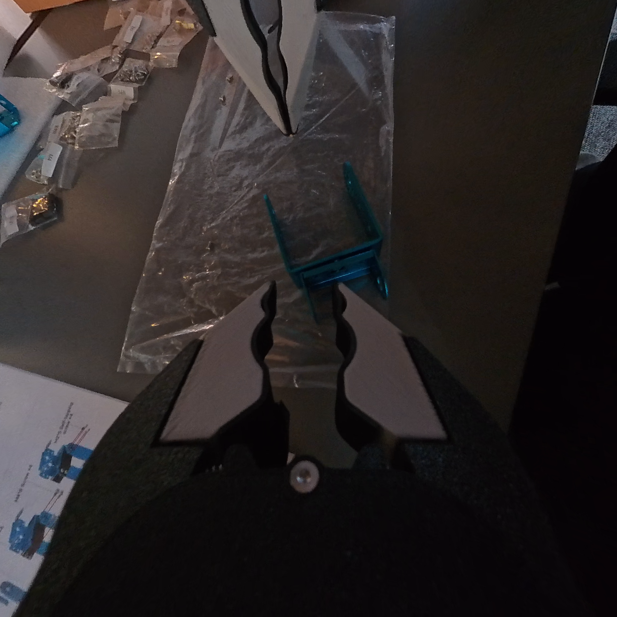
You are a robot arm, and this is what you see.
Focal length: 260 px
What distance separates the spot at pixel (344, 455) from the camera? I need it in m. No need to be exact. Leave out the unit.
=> 0.14
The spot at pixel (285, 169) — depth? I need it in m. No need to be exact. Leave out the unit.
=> 0.19
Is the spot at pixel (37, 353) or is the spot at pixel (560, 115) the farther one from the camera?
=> spot at pixel (37, 353)
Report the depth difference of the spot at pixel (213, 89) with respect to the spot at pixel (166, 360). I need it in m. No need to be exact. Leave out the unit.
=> 0.06
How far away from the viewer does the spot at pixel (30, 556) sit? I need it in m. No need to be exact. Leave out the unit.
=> 0.15
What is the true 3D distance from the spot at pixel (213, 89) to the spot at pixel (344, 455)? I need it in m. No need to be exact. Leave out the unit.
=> 0.31
